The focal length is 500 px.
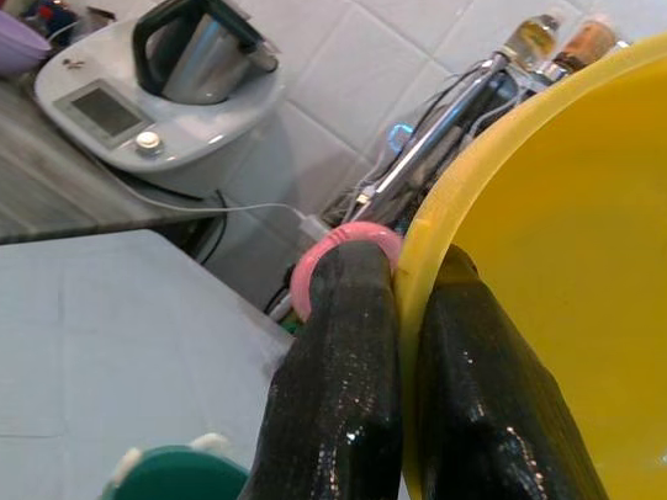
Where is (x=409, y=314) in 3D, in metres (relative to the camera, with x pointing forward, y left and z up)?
(0.073, -0.011, -0.009)

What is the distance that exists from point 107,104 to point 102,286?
0.417m

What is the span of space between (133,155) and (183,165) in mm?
70

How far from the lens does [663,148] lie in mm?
120

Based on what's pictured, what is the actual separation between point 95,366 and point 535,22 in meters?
0.734

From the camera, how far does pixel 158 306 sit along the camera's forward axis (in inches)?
19.55

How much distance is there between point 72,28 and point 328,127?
55.1 cm

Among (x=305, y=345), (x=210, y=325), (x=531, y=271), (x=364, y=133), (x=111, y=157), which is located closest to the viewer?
(x=305, y=345)

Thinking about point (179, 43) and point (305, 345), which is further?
point (179, 43)

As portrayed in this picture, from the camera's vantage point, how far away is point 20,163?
567 mm

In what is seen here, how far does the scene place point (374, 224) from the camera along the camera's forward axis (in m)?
0.628

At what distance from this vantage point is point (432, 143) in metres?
0.650

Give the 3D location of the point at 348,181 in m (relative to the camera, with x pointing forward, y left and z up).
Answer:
(1.017, -0.032, 0.141)

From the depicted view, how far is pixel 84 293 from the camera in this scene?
0.429 m

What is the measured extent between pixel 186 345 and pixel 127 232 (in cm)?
21.2

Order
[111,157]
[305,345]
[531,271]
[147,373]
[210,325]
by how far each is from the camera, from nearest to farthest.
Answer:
[305,345], [531,271], [147,373], [210,325], [111,157]

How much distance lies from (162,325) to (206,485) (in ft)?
0.954

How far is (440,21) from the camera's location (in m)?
0.949

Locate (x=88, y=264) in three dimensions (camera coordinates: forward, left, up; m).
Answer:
(0.476, 0.232, -0.013)

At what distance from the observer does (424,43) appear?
0.959 metres

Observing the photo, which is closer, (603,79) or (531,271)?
(603,79)

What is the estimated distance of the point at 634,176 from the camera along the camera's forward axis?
124mm

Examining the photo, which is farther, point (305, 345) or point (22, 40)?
point (22, 40)
